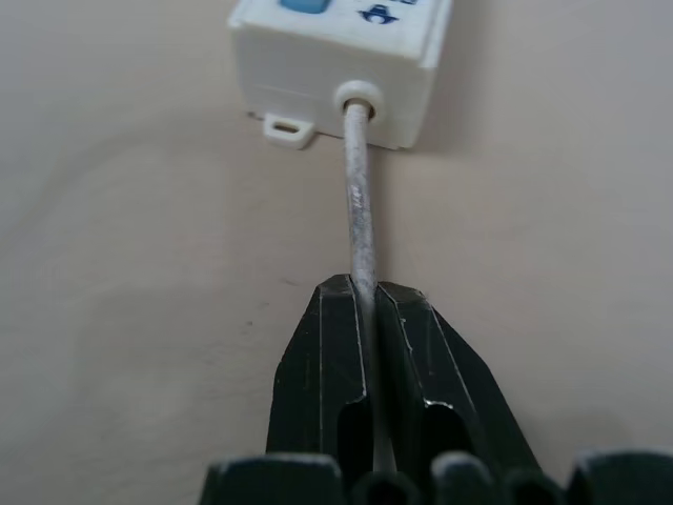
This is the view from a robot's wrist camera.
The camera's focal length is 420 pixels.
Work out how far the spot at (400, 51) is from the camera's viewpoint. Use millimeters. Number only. 106
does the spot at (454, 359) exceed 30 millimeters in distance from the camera yes
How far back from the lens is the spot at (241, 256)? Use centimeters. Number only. 11.5
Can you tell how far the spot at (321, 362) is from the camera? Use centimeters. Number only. 6.5
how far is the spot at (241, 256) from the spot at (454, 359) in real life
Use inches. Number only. 2.7
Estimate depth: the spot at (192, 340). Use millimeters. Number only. 104
